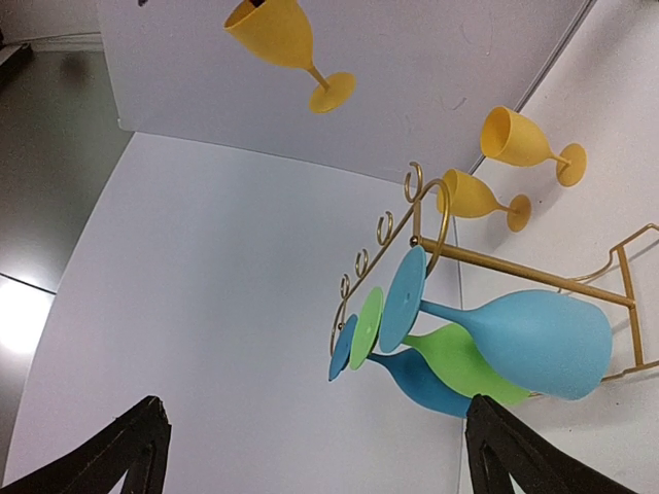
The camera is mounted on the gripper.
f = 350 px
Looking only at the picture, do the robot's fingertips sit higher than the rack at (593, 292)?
no
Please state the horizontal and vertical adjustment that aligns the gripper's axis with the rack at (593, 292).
right by 267 millimetres and down by 73 millimetres
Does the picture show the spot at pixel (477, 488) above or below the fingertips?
below
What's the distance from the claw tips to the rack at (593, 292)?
~321 millimetres
